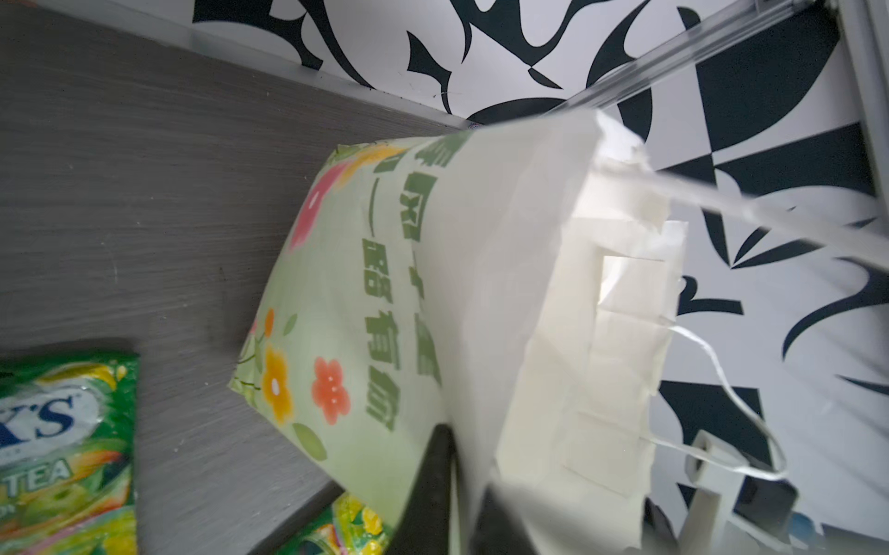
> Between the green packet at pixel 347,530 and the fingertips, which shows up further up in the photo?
the fingertips
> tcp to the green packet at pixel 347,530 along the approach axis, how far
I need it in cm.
9cm
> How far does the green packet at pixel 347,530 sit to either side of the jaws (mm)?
98mm left
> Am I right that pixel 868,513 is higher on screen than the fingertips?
no
